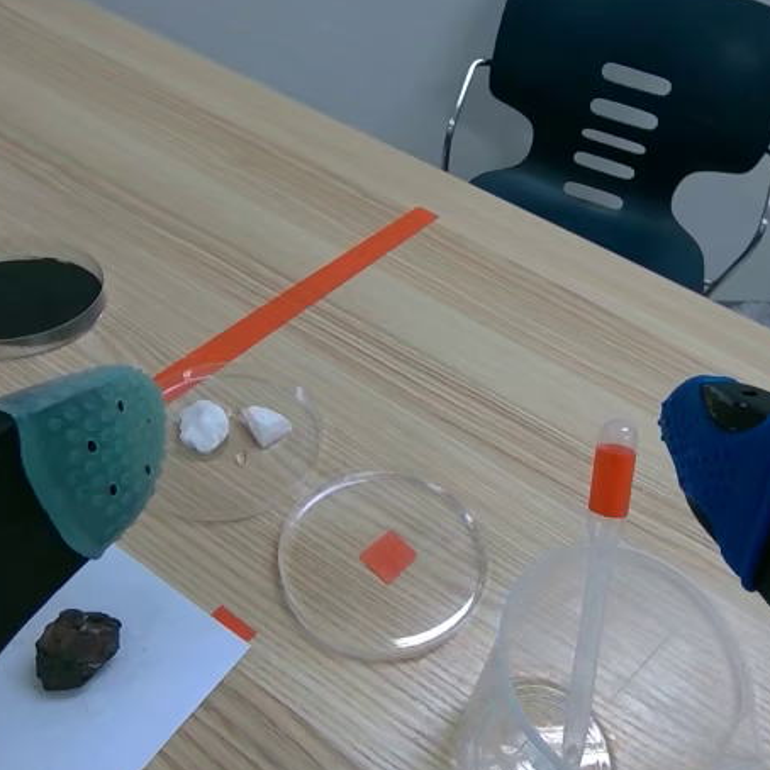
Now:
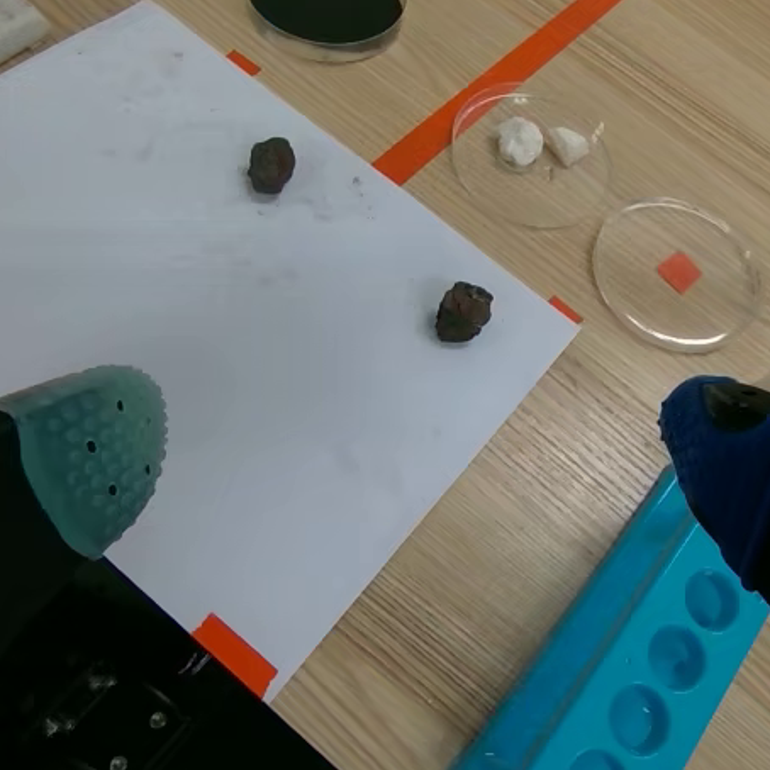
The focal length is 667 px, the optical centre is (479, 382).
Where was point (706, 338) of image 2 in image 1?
[415, 635]
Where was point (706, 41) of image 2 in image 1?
[441, 306]
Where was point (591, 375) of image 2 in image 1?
[255, 710]
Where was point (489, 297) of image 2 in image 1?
[113, 624]
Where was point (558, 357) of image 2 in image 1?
[214, 689]
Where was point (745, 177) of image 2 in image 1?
[476, 437]
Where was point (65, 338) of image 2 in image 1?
out of view
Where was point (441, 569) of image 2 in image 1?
out of view
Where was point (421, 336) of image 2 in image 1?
[20, 686]
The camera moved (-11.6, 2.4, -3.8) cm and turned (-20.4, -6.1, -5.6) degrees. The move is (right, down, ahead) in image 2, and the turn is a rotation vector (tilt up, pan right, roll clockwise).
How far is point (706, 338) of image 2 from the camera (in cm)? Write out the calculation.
In image 1: (415, 635)
Lens distortion: small
With the camera's turn undone = (415, 635) rotated by (20.4, 6.1, 5.6) degrees = (477, 382)
Disparity in x = 477 − 706 = -229 px
Pixels from centre = 477 − 479 = -2 px
Depth = (focal length × move right − pixels from centre × move ahead) / disparity = (667 × (-11.6) − (-2) × (-3.8)) / (-229) = (-7737.2 − 7.6) / (-229) = -7744.8 / (-229) = 33.8 cm
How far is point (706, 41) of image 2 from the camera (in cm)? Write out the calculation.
In image 1: (441, 306)
Lens distortion: small
With the camera's turn undone = (441, 306) rotated by (20.4, 6.1, 5.6) degrees = (534, 44)
Disparity in x = 534 − 706 = -172 px
Pixels from centre = 534 − 479 = 55 px
Depth = (focal length × move right − pixels from centre × move ahead) / disparity = (667 × (-11.6) − 55 × (-3.8)) / (-172) = (-7737.2 − (-209)) / (-172) = -7528.2 / (-172) = 43.8 cm
